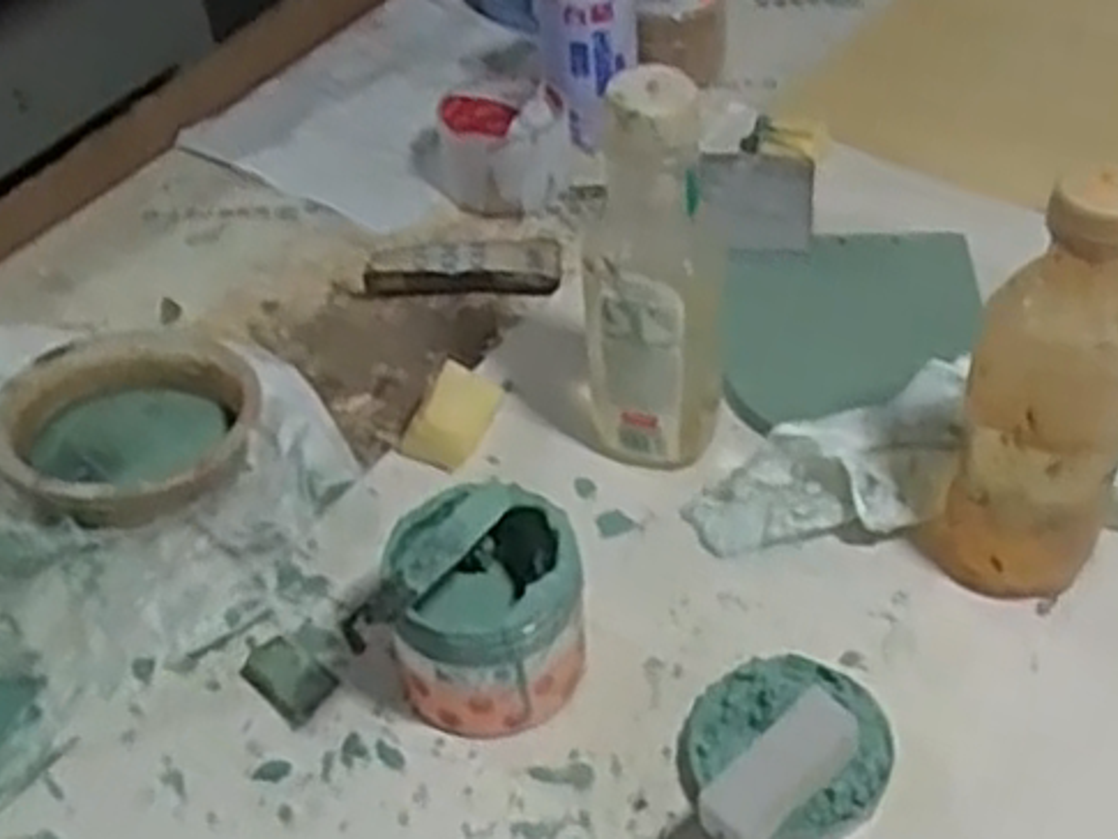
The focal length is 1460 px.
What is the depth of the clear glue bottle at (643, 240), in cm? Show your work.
Endpoints: (650, 64), (650, 464)
Real size ≈ 18.3 cm
Size in pixels = 464 − 64 = 400 px
Depth = focal length × real size ÷ size in pixels = 1460 × 18.3 ÷ 400 = 66.8 cm
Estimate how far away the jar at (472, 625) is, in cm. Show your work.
Endpoints: (485, 481), (483, 738)
Real size ≈ 10.9 cm
Size in pixels = √((485 − 483)² + (738 − 481)²) = 257 px
Depth = focal length × real size ÷ size in pixels = 1460 × 10.9 ÷ 257 = 61.9 cm
